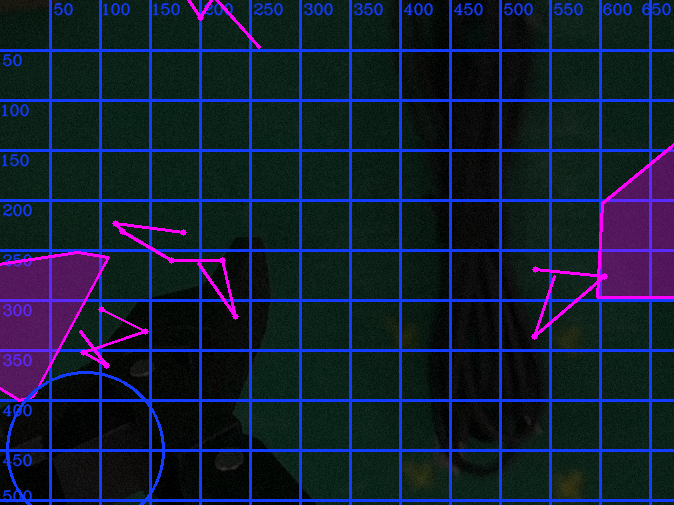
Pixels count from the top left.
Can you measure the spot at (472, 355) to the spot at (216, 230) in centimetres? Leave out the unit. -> 11.4
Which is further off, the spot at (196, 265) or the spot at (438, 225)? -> spot at (196, 265)
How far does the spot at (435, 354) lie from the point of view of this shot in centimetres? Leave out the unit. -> 24.9
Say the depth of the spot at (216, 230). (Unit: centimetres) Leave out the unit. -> 27.9
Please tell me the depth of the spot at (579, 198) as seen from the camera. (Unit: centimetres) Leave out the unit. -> 23.1
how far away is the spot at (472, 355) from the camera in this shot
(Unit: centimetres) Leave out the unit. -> 24.4
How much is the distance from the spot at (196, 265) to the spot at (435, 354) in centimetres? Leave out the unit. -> 10.5
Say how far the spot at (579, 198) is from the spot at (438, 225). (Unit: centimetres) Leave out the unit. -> 5.2
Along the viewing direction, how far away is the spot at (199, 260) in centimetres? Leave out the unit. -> 28.4
